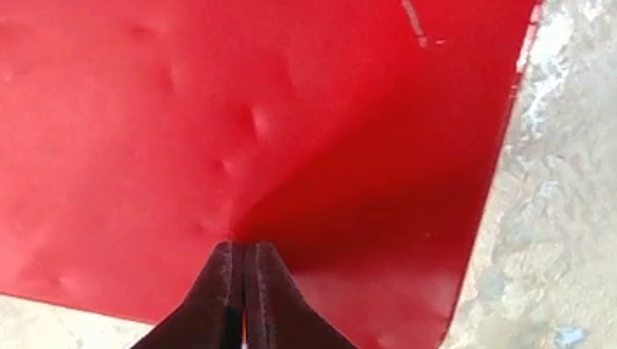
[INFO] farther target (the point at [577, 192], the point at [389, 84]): point at [577, 192]
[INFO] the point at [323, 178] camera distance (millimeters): 142
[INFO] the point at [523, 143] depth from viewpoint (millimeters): 208
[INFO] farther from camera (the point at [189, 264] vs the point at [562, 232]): point at [562, 232]
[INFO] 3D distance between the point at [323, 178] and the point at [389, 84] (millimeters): 21
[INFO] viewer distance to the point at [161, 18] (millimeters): 133
